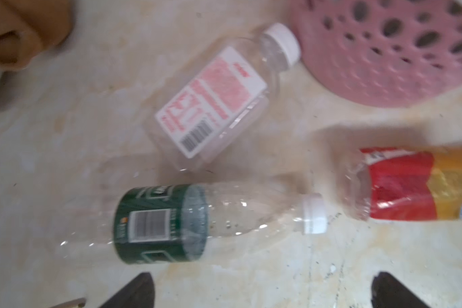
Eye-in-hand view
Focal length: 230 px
Q: Would pushing the red-and-yellow-label bottle at pixel (425, 185) to the left, as seen from the camera, move it toward the green-label bottle at pixel (177, 225)?
A. no
B. yes
A: B.
Q: From the camera's view, the space between the red-and-yellow-label bottle at pixel (425, 185) and the pink-label bottle at pixel (215, 104) lies on which side of the red-and-yellow-label bottle at pixel (425, 185), right or left?
A. left
B. right
A: A.
Q: If objects in the photo were listed from top to bottom, which of the red-and-yellow-label bottle at pixel (425, 185) or the pink-label bottle at pixel (215, 104) would come earlier?
A. the pink-label bottle
B. the red-and-yellow-label bottle
A: A.
Q: Were the pink-label bottle at pixel (215, 104) moved across to the gripper's other side, would it appear left of the gripper in the image?
A. yes
B. no
A: B.
Q: After a vertical cut through the gripper's center, which piece, left or right, should I keep to get rid of the green-label bottle at pixel (177, 225)?
A. left
B. right
A: B.
